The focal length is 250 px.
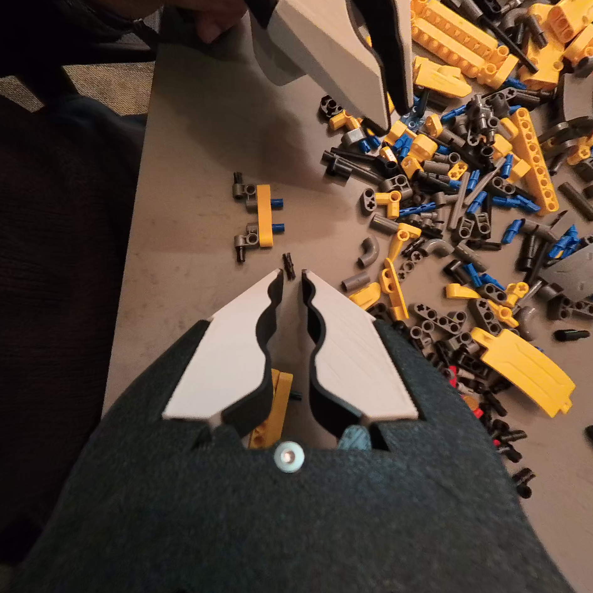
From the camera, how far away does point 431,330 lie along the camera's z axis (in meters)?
0.15

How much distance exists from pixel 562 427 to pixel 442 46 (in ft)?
0.85

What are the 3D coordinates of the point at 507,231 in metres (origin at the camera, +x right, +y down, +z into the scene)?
(0.136, -0.042, 0.164)

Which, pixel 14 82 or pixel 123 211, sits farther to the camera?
pixel 14 82

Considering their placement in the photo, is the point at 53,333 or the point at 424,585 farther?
the point at 53,333

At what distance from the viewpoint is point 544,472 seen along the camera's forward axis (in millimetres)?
154

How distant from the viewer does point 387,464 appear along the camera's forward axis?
0.167 feet

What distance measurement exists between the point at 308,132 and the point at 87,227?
0.17 metres

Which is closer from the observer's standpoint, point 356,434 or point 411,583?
point 411,583

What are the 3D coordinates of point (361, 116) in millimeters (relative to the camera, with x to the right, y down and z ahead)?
(30, -83, 118)

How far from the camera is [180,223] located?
16.2 cm

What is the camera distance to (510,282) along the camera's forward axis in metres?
0.16

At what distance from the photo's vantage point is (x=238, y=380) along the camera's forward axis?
0.07 meters

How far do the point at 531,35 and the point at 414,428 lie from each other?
26.6 centimetres

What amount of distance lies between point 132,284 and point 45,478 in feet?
0.56

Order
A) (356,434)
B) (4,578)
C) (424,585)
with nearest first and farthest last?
(424,585)
(356,434)
(4,578)

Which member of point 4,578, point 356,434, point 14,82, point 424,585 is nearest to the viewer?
point 424,585

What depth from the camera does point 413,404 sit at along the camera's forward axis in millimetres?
67

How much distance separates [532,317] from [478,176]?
96mm

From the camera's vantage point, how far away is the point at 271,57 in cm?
12.4

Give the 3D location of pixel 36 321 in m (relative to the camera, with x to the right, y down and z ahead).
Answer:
(-0.170, 0.017, 0.164)

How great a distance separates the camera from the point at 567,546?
0.15 metres

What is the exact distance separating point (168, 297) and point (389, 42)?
0.17 metres
